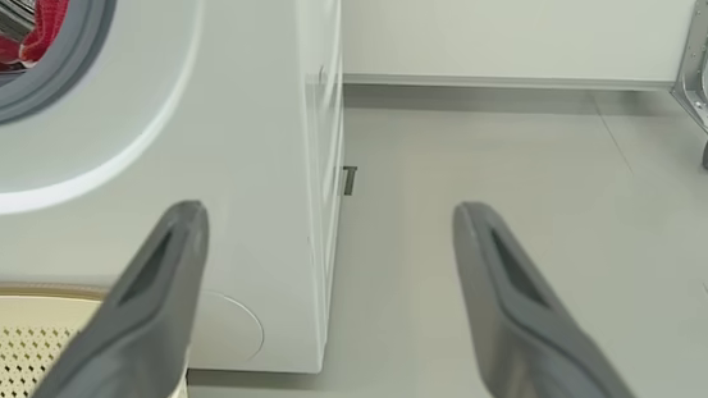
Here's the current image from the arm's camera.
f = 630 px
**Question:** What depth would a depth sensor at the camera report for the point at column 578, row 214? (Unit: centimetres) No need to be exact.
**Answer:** roughly 92 cm

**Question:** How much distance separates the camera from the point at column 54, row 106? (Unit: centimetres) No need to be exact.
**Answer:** roughly 48 cm

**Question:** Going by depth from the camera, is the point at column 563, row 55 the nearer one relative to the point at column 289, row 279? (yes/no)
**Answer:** no

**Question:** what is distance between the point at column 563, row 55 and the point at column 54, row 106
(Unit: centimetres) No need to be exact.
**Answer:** roughly 85 cm

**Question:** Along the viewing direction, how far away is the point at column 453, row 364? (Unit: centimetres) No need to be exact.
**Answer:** roughly 68 cm

